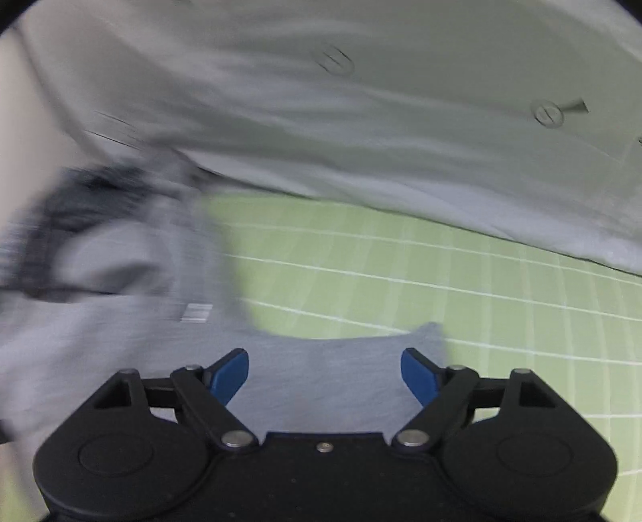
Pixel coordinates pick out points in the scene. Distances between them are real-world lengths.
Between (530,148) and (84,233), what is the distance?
44.6 cm

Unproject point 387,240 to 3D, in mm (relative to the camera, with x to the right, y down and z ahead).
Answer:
(48, -30, 239)

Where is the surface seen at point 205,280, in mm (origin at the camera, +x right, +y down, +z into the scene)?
(-106, 3, 242)

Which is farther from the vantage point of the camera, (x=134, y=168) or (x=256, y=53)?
(x=134, y=168)

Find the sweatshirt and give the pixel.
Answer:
(329, 381)

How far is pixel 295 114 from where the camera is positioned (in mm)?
285

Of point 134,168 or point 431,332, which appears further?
point 134,168

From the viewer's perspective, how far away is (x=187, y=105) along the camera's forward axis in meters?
0.331

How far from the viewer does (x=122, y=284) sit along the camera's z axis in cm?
25.0

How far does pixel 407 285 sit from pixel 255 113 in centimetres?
26.0

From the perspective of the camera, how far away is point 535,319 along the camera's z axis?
0.169 m

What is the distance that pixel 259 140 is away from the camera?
332 millimetres

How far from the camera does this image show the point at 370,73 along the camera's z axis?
0.711 feet

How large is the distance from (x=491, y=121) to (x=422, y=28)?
98 mm

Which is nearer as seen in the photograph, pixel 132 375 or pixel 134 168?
pixel 132 375

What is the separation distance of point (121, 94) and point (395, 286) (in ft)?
1.676

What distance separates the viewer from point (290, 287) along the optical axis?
222 millimetres

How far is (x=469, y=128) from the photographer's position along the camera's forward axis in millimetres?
219
